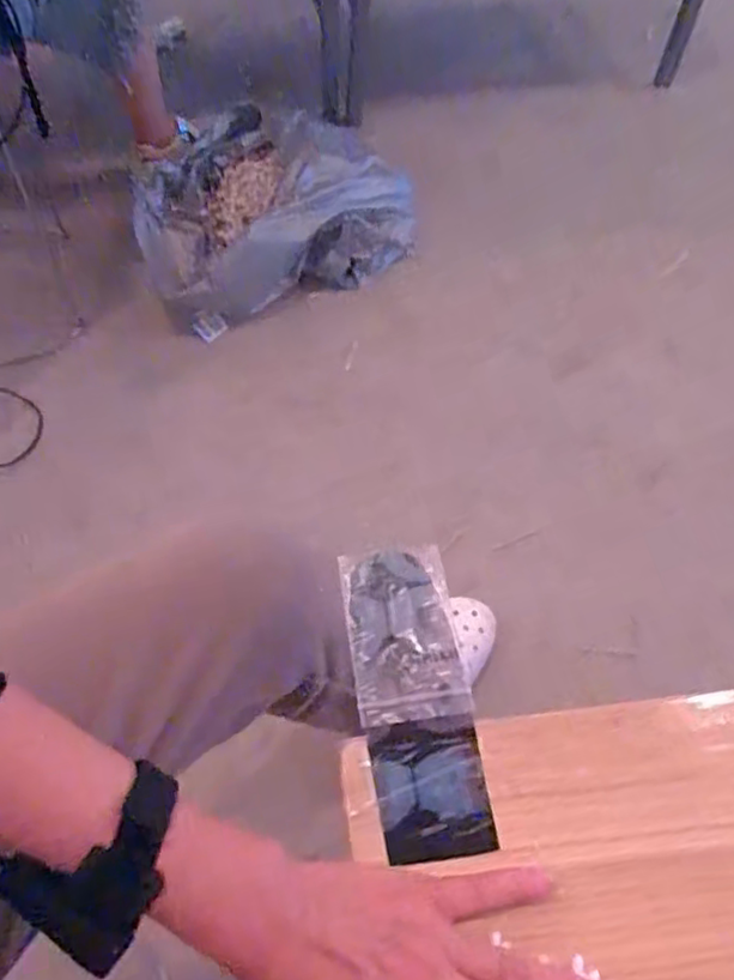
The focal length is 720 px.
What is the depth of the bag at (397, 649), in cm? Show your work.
Edges: (389, 549), (418, 721)
True size ≈ 10.7 cm
Size in the image = √((418 − 389)² + (721 − 549)²) = 174 px
Depth = focal length × true size ÷ size in the image = 720 × 10.7 ÷ 174 = 44.3 cm
